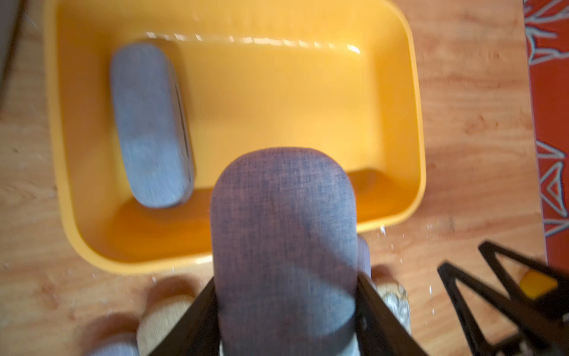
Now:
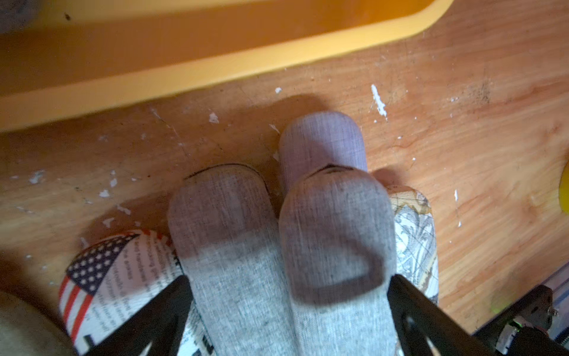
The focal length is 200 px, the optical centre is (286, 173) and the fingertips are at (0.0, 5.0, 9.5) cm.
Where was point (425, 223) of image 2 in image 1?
[402, 306]
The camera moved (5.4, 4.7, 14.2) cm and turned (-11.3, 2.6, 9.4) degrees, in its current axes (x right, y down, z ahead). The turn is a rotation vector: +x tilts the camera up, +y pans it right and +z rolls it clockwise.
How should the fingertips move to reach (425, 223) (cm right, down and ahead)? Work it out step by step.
In image 1: (402, 306)
Lens distortion: small
Without the rotation = (402, 306) rotated by (11.3, -2.6, -9.4) degrees = (395, 236)
Shift in x = 395 − 425 = -30 px
Pixels from centre = 395 − 286 = 109 px
Depth = (focal length × move right − pixels from centre × move ahead) ÷ shift = (200 × 5.4 − 109 × 14.2) ÷ (-30) = (1080 − 1547.8) ÷ (-30) = -467.8 ÷ (-30) = 15.6 cm
Right of the camera ≈ 10.8 cm
Down from the camera ≈ 3.7 cm
From the fingertips = (right, down, depth) − fingertips = (10.8, 3.7, 15.6) − (0.0, 5.0, 9.5) = (10.8, -1.3, 6.1) cm
Between the fingers? no
